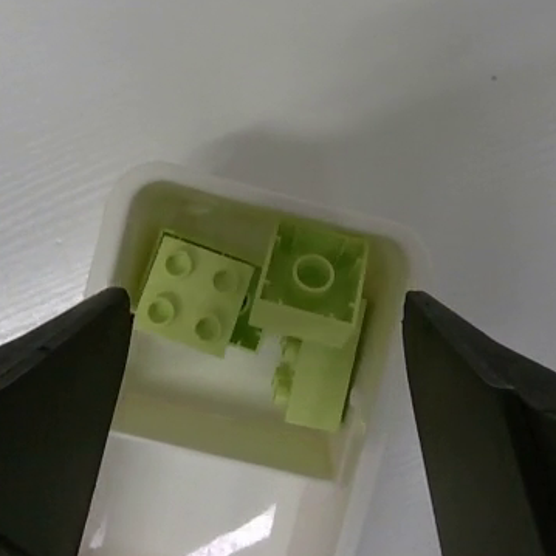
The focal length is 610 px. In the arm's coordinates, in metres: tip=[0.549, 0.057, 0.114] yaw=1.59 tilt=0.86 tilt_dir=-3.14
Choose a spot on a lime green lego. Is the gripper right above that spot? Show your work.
Lime green lego: pixel (313, 273)
Spot straight below the gripper: (267, 287)
Offset right in the image ≈ 0.014 m
Offset up in the image ≈ 0.004 m
Image right, in the arm's axes = (cos(yaw), sin(yaw)) = (cos(1.59), sin(1.59)) = (-0.019, 1.000)
Image up, in the arm's axes = (-sin(yaw), cos(yaw)) = (-1.000, -0.019)
Move = offset right × image right + offset up × image up = 0.014 × (-0.019, 1.000) + 0.004 × (-1.000, -0.019) = (-0.004, 0.014) m
Target = tip + move = (0.549, 0.057) + (-0.004, 0.014) = (0.545, 0.071) m
Distance to move = √((-0.004)² + 0.014²) = 0.015 m
Lined up (within 0.02 m)? 0.015 < 0.02, so yes
